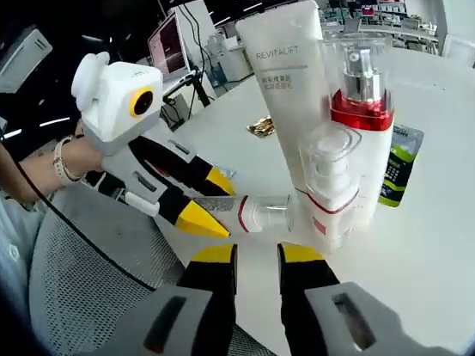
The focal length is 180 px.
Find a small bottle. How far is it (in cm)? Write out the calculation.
Position in the image: (246, 214)
Edge pixels: (243, 196), (243, 232)
Apparent size = 232 − 196 = 36 px
Physical size ≈ 3.2 cm
Depth = focal length × physical size / apparent size = 180 × 3.2 / 36 = 16.0 cm
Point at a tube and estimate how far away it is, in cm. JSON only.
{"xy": [282, 36], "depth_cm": 8.7}
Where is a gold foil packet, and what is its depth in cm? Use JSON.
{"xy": [263, 128], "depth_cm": 35.3}
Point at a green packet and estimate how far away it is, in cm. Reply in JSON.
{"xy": [406, 138], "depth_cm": 20.3}
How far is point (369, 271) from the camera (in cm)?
11.9
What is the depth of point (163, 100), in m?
0.494
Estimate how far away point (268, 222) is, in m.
0.144
